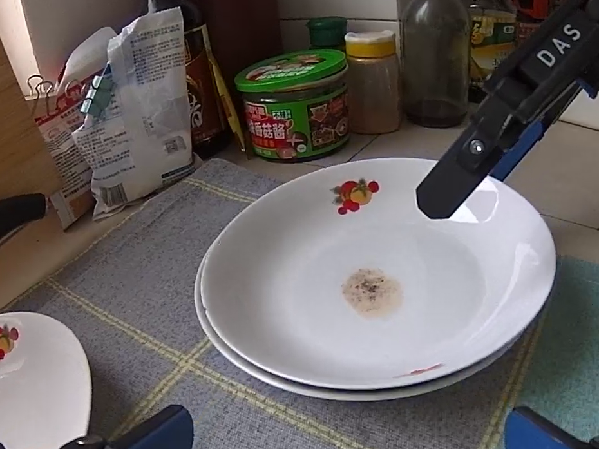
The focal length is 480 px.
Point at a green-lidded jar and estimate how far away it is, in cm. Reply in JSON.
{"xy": [295, 94], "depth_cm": 36.5}
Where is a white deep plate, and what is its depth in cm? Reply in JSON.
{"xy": [460, 286], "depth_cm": 25.7}
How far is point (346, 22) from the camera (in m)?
0.41
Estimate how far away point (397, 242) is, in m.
0.29
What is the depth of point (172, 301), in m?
0.28
